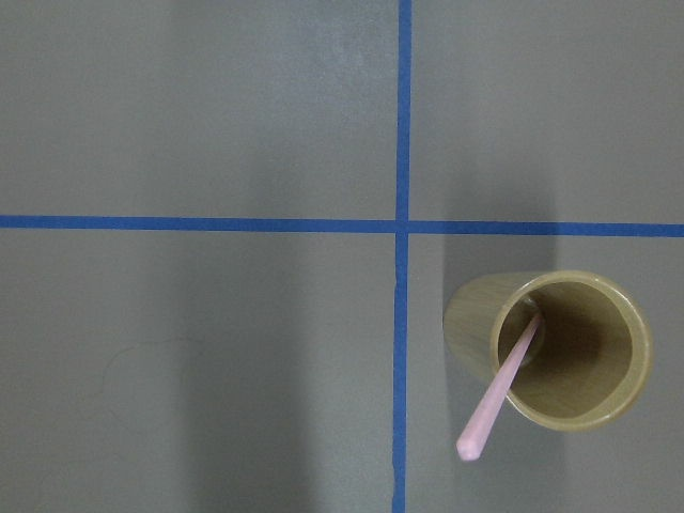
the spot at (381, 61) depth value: 15.1 inches
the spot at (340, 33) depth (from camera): 15.2 inches
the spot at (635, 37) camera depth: 15.0 inches
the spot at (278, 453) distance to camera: 14.5 inches
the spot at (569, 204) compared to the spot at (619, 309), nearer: The spot at (619, 309)
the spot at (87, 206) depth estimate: 15.1 inches
